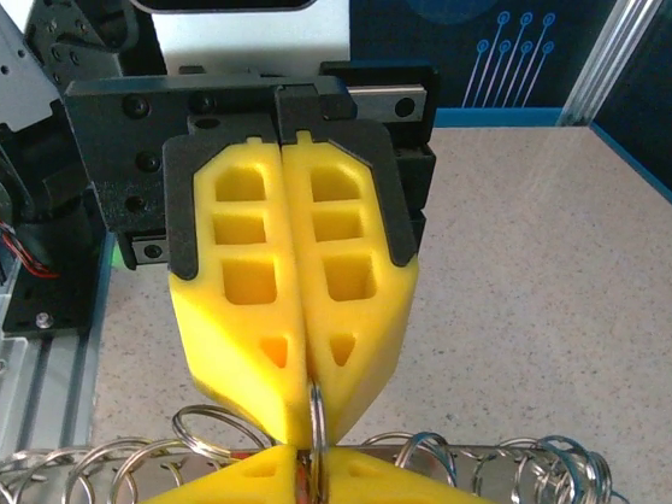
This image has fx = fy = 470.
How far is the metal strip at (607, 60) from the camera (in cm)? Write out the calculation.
Physical span ≈ 5.6 cm
Endpoints: (591, 51), (622, 69)
Apparent span = √((622 − 591)² + (69 − 51)²) = 36 px
Distance = focal length × physical span ÷ apparent span = 470 × 5.6 ÷ 36 = 73.1 cm
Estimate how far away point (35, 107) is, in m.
0.34
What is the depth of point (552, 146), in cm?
70.2
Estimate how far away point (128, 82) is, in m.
0.12
